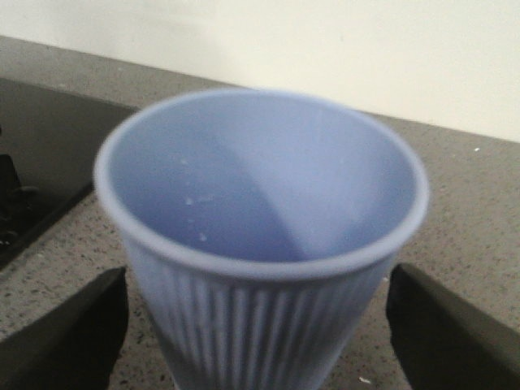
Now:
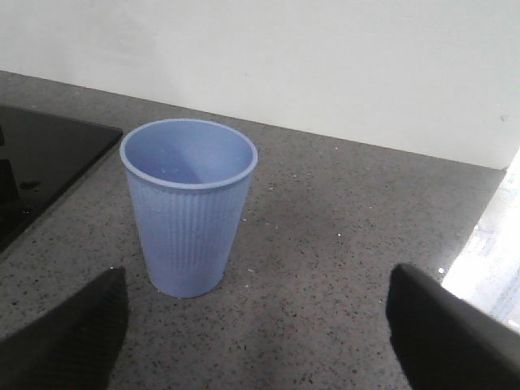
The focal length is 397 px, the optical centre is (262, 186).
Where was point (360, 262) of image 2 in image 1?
out of view
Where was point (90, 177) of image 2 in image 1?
hidden
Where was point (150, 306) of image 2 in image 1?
out of view
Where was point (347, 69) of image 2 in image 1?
[498, 33]
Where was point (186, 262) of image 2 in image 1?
out of view
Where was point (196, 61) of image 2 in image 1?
[270, 27]
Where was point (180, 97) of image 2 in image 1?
[247, 78]
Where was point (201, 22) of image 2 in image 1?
out of view
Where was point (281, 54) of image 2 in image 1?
[394, 13]
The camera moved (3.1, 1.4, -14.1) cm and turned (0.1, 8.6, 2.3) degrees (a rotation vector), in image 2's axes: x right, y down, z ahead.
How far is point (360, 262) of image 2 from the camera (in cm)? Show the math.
Match in image 1: out of view, so can't triangulate
Estimated depth: about 34.0 cm
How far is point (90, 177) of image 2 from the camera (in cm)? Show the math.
Match in image 1: hidden, so can't triangulate
Estimated depth: about 38.8 cm
